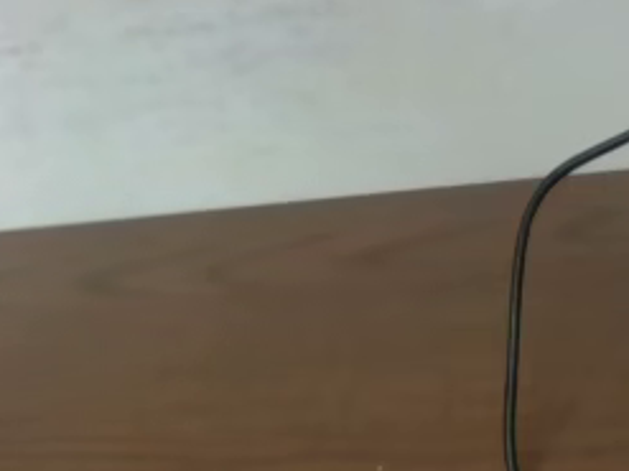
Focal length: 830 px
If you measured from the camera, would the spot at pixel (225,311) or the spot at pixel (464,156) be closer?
the spot at pixel (225,311)

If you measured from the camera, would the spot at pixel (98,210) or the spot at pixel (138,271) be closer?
the spot at pixel (138,271)

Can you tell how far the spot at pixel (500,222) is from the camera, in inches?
roughly 21.4 inches

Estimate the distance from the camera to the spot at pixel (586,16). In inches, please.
roughly 21.7 inches

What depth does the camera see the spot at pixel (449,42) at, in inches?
roughly 22.8 inches

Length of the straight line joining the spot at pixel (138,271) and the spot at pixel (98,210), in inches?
roughly 4.5 inches

